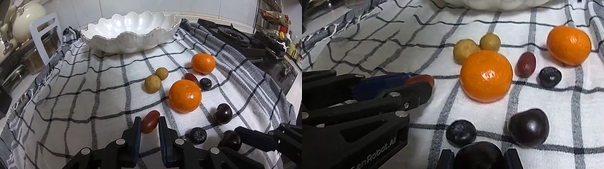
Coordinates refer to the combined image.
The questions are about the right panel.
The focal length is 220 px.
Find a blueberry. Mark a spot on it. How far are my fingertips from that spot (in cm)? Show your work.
Where the fingertips would meet: pixel (480, 156), depth ≈ 12.9 cm
Blueberry: pixel (461, 133), depth ≈ 15.4 cm
Ahead = object depth − fingertip depth = 15.4 − 12.9 = 2.5 cm
Right of the fingertips ≈ -1.3 cm
Down from the fingertips ≈ -1.0 cm
Total distance = √(ahead² + right² + down²) = √(2.5² + (-1.3)² + (-1.0)²) = 3.0 cm
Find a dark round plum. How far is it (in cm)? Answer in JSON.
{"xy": [479, 163], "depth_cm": 11.1}
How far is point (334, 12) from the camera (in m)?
0.485
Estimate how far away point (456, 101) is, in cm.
18.9
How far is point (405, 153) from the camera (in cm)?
15.8
